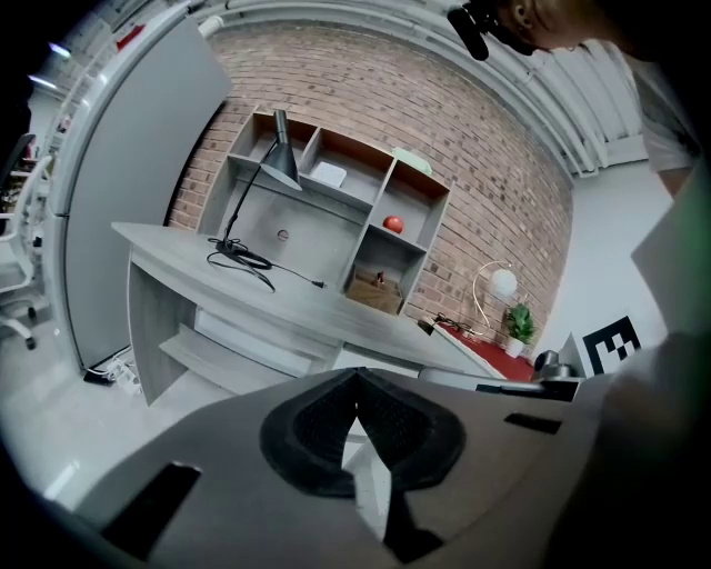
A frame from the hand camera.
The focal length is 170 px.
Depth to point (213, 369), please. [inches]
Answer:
18.8 inches
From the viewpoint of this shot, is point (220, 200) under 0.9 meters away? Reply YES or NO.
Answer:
YES
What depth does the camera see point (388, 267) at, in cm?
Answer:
71.8 centimeters
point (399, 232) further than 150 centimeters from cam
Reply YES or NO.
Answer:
NO
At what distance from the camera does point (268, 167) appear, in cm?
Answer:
39.6 centimeters
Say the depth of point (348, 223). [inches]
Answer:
26.5 inches
